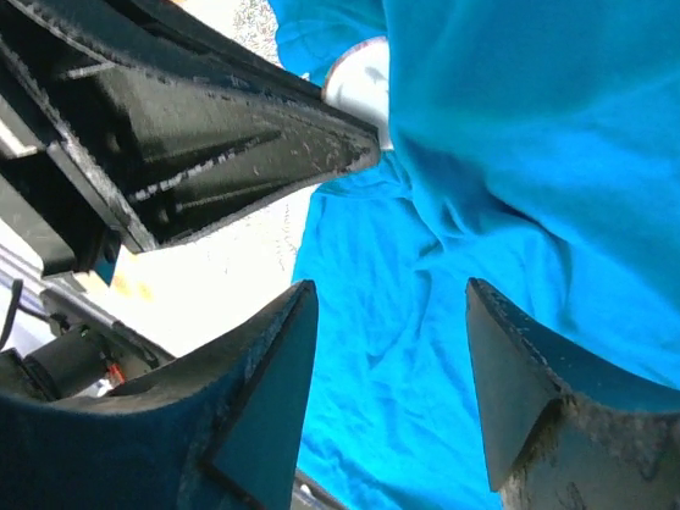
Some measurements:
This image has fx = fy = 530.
Q1. Distance from the end of the fingers to the brooch near 365,84, please. (in centimeters) Just the number.
A1. 6.5

Q2. how much to nudge the hand left or right for the clothing near 628,144
(in centimeters) Just the number. Positive means right.
A2. 9.5

Q3. Along the approach direction, how far must the gripper still advance to reach the clothing near 628,144? (in centimeters) Just the number.
A3. 7.9

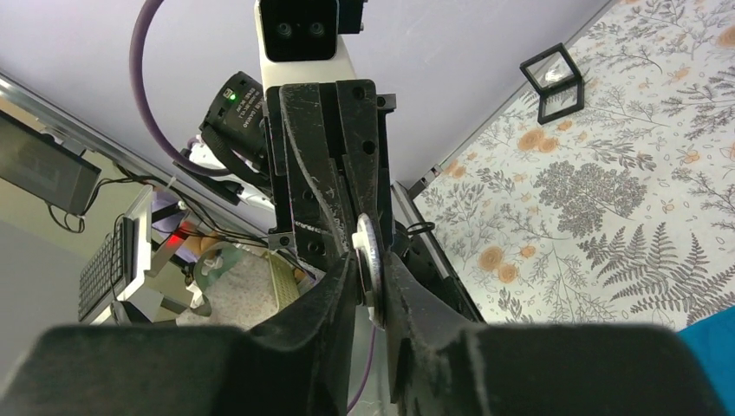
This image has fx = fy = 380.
Q4. Distance from the end of the fingers to the brooch near 368,252, please. (in centimeters) Just the number.
A4. 0.9

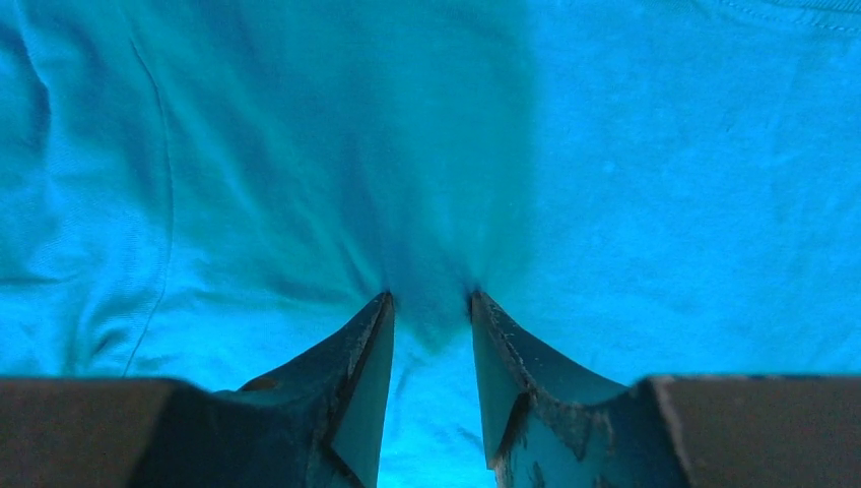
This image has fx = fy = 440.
Q5. Distance from the end of the fingers to the fabric near 630,153, please. (in centimeters) Just the number.
A5. 7.7

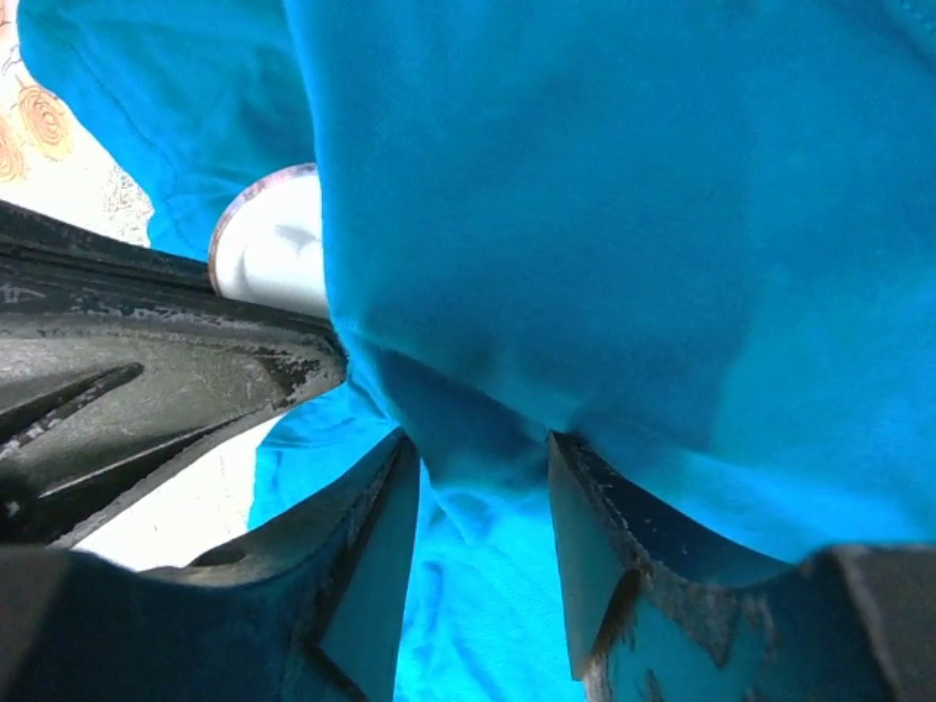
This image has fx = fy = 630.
Q6. Distance from the end of the fingers to the shirt near 679,220, please. (in centimeters) Just the number.
A6. 6.5

